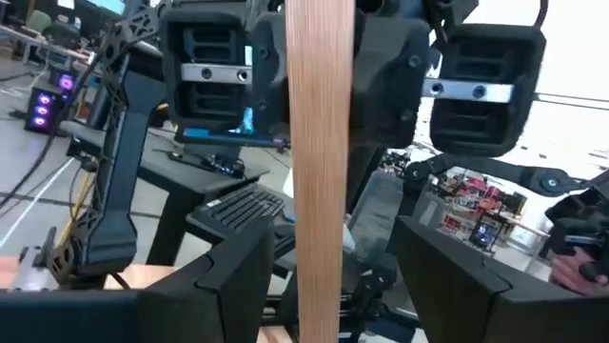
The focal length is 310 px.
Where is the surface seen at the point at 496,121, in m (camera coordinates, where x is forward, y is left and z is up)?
(0.163, -0.101, 0.028)

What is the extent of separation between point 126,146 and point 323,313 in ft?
1.30

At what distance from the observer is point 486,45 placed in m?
0.16

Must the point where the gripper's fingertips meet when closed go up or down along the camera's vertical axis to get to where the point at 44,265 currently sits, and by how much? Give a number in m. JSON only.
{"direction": "down", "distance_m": 0.129}

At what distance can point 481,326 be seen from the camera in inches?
2.44

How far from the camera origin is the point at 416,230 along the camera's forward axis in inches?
3.60

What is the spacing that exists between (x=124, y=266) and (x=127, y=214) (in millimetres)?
73

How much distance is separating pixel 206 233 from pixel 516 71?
746 millimetres

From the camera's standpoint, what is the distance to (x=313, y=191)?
96mm

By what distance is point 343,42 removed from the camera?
0.09 meters

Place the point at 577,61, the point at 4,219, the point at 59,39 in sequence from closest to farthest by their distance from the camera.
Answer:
the point at 4,219, the point at 577,61, the point at 59,39

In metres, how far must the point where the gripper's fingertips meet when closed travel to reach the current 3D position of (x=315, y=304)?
0.03

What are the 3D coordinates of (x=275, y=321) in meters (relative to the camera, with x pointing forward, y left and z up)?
(0.623, 0.064, -0.298)

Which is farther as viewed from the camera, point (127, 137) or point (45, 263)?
point (45, 263)

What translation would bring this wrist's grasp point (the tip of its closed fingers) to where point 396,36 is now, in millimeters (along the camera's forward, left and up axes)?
(26, -29, 80)

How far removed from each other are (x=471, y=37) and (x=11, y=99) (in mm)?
5010

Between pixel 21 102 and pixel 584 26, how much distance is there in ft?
19.07

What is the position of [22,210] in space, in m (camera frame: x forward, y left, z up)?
(1.989, 1.859, -0.233)

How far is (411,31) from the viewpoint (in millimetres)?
136

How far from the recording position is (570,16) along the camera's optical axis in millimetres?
2572

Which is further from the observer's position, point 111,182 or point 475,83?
point 111,182

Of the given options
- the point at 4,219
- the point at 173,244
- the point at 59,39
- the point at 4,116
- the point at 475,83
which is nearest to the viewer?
the point at 475,83

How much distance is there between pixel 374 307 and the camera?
29.64 inches

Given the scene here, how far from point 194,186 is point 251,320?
773 mm

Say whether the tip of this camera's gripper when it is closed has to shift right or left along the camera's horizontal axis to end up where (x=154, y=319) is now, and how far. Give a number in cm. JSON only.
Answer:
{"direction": "left", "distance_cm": 2.9}

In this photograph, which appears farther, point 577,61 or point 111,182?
point 577,61

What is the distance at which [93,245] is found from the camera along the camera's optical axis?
0.40m
